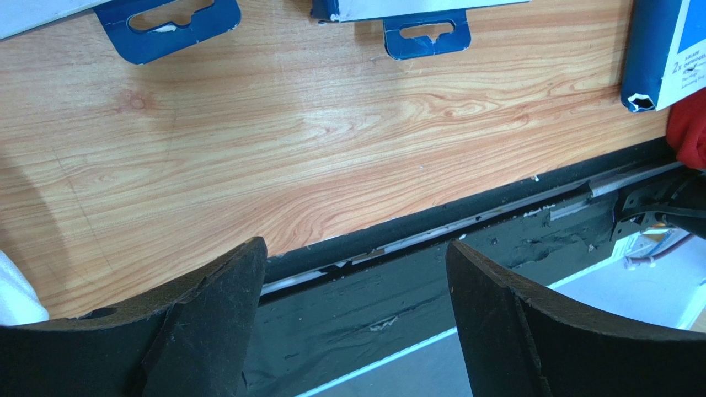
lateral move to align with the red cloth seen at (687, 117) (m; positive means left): -0.311
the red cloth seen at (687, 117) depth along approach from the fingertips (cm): 19.8
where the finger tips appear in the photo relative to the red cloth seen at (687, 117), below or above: below
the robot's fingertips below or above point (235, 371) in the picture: above
